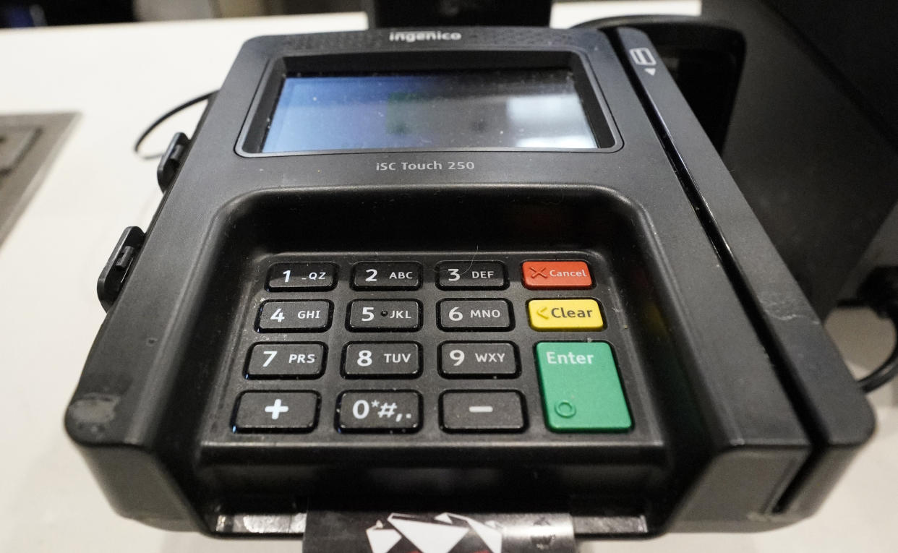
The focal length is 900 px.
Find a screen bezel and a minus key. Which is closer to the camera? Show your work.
Screen bezel: pixel (424, 63), depth ≈ 27.9 cm
Minus key: pixel (482, 411), depth ≈ 19.6 cm
Compare the depths: 19.6 < 27.9
Answer: minus key
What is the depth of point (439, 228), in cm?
23.0
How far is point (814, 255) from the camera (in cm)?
25.8
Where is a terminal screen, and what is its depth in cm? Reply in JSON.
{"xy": [429, 112], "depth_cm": 26.2}
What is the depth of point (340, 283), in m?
0.22
